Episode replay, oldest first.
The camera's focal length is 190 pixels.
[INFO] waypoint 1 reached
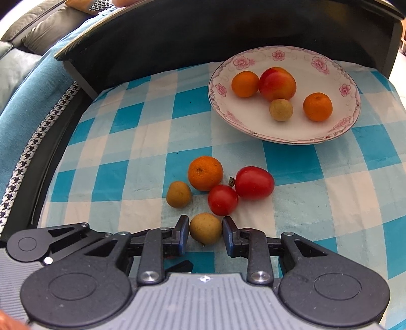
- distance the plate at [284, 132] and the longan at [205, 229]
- 12.7 centimeters.
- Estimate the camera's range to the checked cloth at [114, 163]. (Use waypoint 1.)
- 24.1 centimeters.
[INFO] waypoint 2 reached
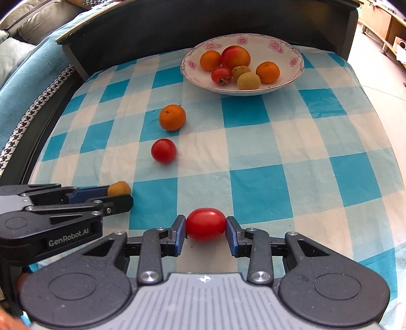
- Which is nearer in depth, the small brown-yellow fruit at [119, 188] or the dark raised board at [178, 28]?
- The small brown-yellow fruit.
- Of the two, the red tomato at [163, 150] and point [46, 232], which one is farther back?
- The red tomato at [163, 150].
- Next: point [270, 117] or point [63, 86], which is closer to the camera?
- Point [270, 117].
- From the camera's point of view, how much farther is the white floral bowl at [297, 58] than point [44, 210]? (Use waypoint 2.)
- 12.1 centimeters.
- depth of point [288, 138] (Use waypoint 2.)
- 19.5 centimeters.
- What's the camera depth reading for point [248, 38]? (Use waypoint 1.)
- 22.5 centimeters.
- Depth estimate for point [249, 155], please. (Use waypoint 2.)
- 19.6 centimeters.
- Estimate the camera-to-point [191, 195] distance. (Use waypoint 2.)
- 19.1 centimeters.
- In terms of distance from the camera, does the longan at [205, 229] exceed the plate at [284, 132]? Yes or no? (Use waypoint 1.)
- No.
